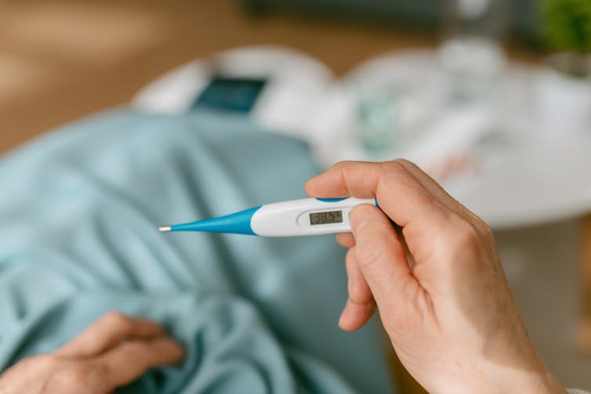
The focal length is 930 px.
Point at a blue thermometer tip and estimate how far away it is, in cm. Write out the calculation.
Position in the image: (219, 224)
Opposite edges: (159, 229), (250, 220)
Size in pixels = sqrt((250 - 159)**2 + (229 - 220)**2) = 91 px
Real size ~ 4.7 cm
Depth = focal length * real size / size in pixels = 930 * 4.7 / 91 = 48.0 cm
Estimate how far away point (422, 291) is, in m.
0.431
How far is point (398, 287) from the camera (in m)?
0.436
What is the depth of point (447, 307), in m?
0.421
